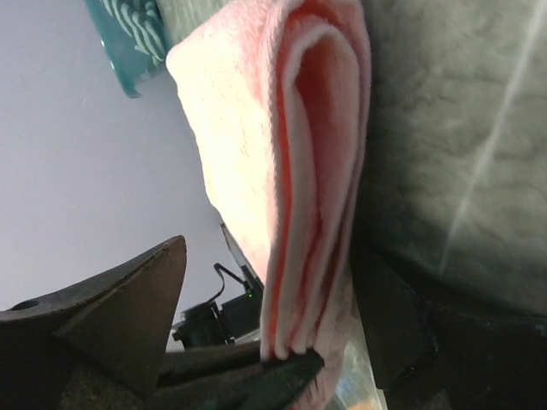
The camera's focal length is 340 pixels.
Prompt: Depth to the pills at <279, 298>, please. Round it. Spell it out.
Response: no pills visible

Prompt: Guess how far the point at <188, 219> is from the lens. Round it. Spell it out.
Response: seventy-nine centimetres

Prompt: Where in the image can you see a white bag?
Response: can't see any white bag

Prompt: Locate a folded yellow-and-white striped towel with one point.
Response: no folded yellow-and-white striped towel in view

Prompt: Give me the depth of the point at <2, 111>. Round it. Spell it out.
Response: sixty-two centimetres

